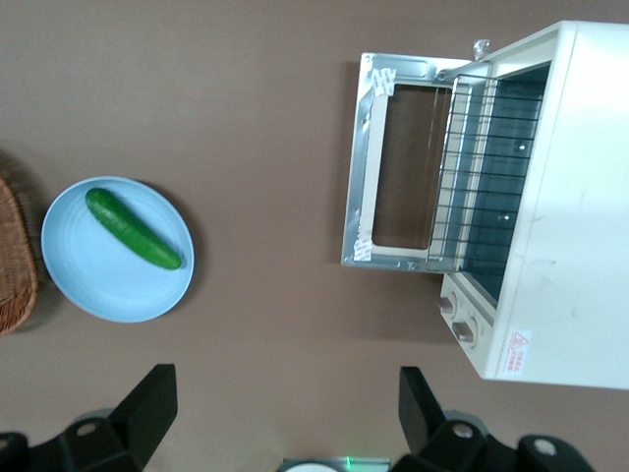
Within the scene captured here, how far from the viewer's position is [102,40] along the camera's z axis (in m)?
0.512

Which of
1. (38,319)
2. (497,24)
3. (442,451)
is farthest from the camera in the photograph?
(38,319)

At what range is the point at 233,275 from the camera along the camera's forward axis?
1.972 ft

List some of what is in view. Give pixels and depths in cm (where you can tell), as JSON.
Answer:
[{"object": "green cucumber", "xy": [133, 229], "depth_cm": 54.2}, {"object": "wicker basket", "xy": [15, 265], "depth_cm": 58.5}, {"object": "wire rack", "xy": [476, 167]}, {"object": "cream-white oven", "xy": [575, 197], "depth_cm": 35.3}, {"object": "light blue plate", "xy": [88, 285], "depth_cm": 59.3}]

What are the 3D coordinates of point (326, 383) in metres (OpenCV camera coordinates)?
(0.013, 0.253, 0.652)

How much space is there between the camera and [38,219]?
0.576m

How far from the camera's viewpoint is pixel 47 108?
535mm

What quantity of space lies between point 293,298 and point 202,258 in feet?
0.512

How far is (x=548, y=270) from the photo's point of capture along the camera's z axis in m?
0.373

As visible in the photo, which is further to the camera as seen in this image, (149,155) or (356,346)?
(356,346)

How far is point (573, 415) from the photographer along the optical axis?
667 mm

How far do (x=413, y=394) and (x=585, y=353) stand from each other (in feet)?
1.271

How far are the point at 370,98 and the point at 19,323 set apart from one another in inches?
24.29

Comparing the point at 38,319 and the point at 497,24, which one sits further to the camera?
the point at 38,319

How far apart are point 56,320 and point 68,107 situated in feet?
1.124

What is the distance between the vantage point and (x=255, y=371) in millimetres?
646

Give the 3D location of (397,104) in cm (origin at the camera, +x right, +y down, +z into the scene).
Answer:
(11.1, -18.7, 53.5)

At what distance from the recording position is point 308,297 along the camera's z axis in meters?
0.611
